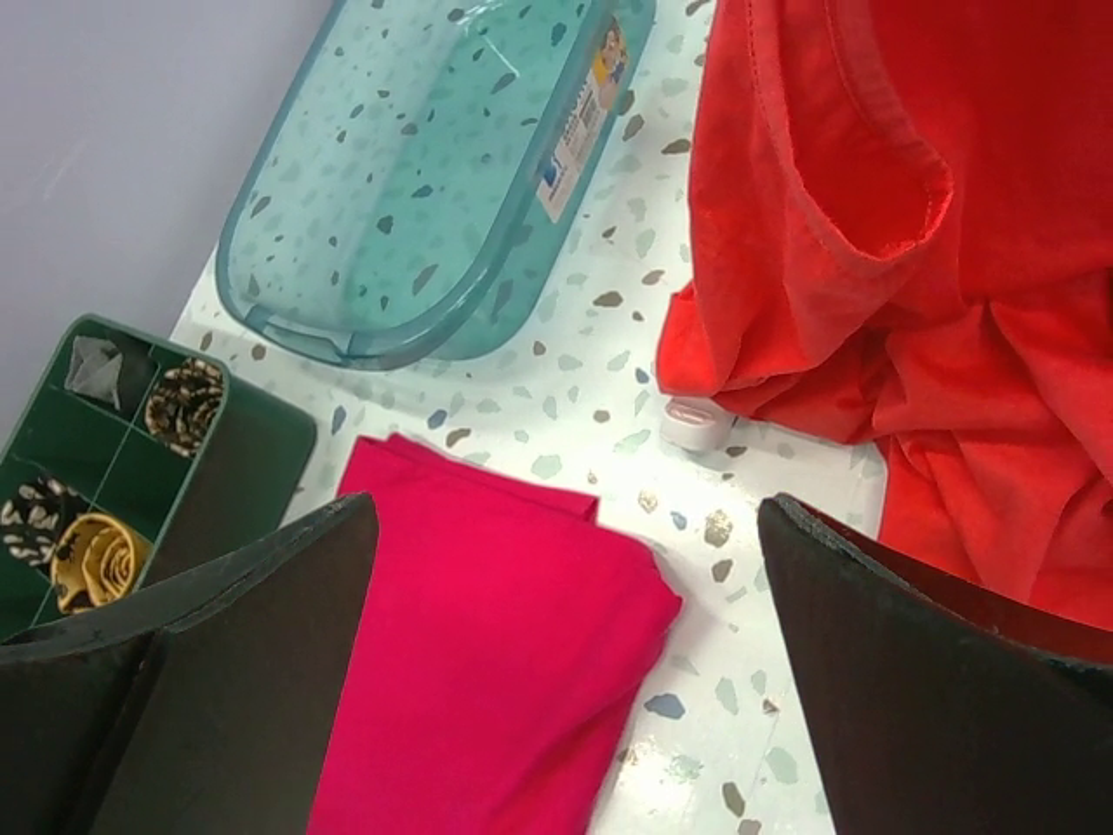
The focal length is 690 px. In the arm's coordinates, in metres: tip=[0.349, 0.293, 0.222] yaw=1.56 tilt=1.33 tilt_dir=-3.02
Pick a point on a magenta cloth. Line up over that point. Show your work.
Magenta cloth: pixel (515, 625)
Where the gripper would land: (771, 626)
Gap right in the image ≈ -0.128 m
Gap up in the image ≈ 0.007 m
Image right, in the arm's axes = (cos(yaw), sin(yaw)) = (cos(1.56), sin(1.56)) = (0.011, 1.000)
Image up, in the arm's axes = (-sin(yaw), cos(yaw)) = (-1.000, 0.011)
Move = gap right · image right + gap up · image up = -0.128 · (0.011, 1.000) + 0.007 · (-1.000, 0.011) = (-0.008, -0.128) m
Target = tip + move = (0.349, 0.293) + (-0.008, -0.128) = (0.341, 0.165) m
Distance to move = √((-0.008)² + (-0.128)²) = 0.128 m
Lined up already (within 0.02 m)? 0.128 ≥ 0.02, so no
